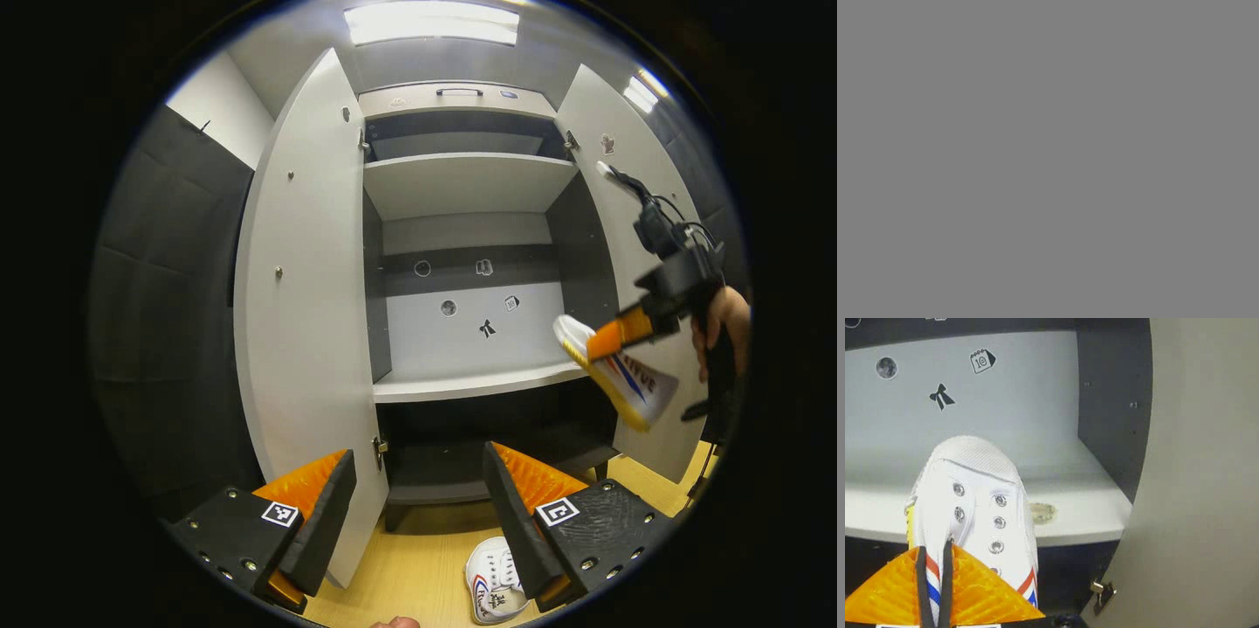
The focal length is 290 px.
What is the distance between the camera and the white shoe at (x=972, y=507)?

From the viewpoint of this photo, the white shoe at (x=972, y=507) is 15.8 centimetres away.

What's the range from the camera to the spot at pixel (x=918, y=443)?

From the viewpoint of this photo, the spot at pixel (x=918, y=443) is 45.1 centimetres away.

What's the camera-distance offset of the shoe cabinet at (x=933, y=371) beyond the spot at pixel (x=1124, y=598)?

The extra depth of the shoe cabinet at (x=933, y=371) over the spot at pixel (x=1124, y=598) is 15.4 centimetres.

